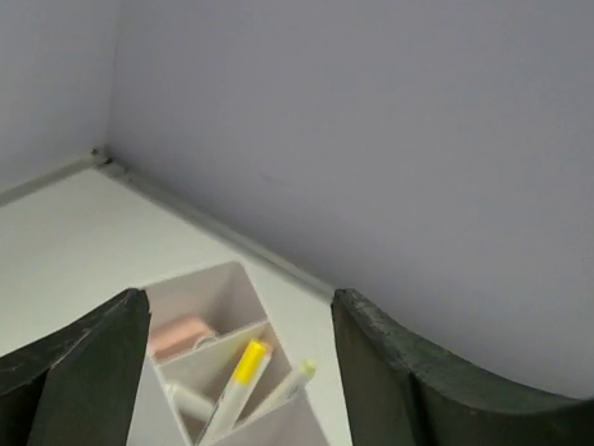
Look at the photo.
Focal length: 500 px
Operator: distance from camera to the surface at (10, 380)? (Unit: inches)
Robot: About 3.0 in
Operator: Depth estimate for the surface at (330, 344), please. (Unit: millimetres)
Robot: About 521 mm
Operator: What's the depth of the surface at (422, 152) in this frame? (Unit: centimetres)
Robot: About 53.7 cm
